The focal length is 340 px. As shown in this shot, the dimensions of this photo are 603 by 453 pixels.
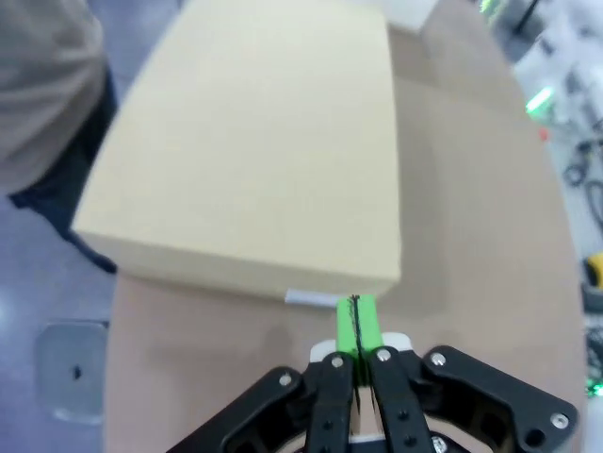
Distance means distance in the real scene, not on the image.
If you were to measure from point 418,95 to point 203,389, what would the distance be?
18.31 inches

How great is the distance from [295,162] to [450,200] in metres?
0.247

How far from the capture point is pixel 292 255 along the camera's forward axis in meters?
0.208

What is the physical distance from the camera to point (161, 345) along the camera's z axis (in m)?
0.282

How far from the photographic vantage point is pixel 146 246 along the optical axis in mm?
202

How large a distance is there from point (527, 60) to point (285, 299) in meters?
0.822

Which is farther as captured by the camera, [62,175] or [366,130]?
[62,175]

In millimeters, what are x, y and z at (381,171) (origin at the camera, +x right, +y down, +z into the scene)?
(58, -45, 245)

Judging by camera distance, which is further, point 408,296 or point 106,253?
point 408,296

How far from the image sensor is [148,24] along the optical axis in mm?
1578

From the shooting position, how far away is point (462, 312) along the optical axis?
344 millimetres

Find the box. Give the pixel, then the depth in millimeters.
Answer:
[253,160], 230 millimeters

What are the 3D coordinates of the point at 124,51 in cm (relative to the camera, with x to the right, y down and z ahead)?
(-94.8, -96.1, 147.2)

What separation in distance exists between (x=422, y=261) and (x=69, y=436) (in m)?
1.337

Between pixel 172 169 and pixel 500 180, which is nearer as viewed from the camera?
pixel 172 169

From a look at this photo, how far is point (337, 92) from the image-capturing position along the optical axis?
0.268 meters

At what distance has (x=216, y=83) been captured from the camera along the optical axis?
0.825ft

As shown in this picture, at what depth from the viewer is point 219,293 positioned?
30.9cm
